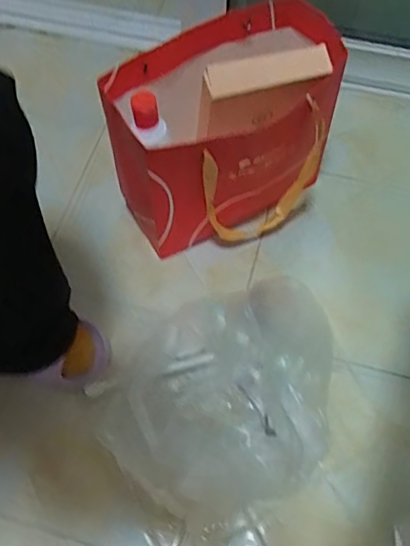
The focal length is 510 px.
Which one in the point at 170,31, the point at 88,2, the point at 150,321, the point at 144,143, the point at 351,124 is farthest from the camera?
the point at 88,2

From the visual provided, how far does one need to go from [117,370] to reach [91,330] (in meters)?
0.064

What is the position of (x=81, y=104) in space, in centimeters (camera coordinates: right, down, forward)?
(-23.5, -32.0, 97.7)

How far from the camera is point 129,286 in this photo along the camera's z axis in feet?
2.404

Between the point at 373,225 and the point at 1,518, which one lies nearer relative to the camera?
the point at 1,518

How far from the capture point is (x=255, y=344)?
0.648m

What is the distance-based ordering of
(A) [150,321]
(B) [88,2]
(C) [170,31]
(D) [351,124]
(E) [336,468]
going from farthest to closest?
(B) [88,2] > (C) [170,31] > (D) [351,124] > (A) [150,321] > (E) [336,468]

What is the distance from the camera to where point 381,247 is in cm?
80.8

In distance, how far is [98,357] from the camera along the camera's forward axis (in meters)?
0.648

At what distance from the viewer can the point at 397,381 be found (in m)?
0.667

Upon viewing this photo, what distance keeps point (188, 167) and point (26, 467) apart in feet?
1.332

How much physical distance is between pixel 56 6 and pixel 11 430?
0.836 meters

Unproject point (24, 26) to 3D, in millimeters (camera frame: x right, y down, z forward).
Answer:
(-358, -489, 1025)

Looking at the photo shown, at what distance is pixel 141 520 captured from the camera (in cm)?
57.1

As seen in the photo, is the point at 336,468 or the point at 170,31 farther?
the point at 170,31

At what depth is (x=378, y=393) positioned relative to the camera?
656 millimetres

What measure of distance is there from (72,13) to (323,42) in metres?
0.618

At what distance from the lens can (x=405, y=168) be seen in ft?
2.570

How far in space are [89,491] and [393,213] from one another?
23.12 inches

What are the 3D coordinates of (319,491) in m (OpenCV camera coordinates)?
(0.137, 0.262, 0.601)

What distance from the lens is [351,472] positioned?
0.611 metres

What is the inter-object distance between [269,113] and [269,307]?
0.788ft

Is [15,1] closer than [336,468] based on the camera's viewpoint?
No
